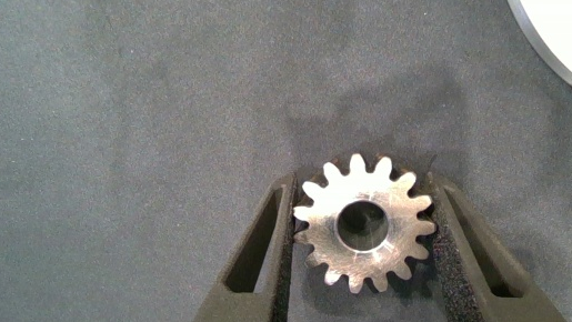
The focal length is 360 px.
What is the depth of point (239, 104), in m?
0.13
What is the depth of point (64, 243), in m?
0.14
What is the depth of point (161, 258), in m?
0.14
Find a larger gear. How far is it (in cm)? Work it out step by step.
Pixel: (363, 231)
Opposite edges: (361, 156), (367, 277)
Size in pixels = sqrt((367 - 361)**2 + (277 - 156)**2) = 121 px
True size ~ 3.8 cm
Distance = focal length * true size / size in pixels = 360 * 3.8 / 121 = 11.3 cm
